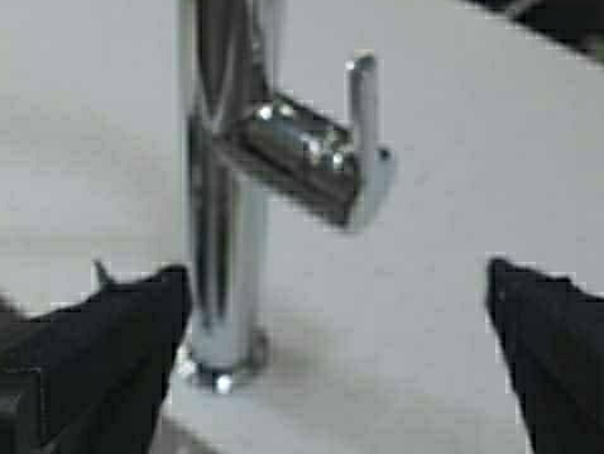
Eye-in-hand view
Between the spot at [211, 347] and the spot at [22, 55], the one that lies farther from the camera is the spot at [22, 55].
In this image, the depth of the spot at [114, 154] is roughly 549 millimetres.
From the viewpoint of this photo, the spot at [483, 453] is 430 millimetres away.
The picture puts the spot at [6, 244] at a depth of 496 millimetres.
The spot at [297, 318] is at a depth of 478 millimetres.
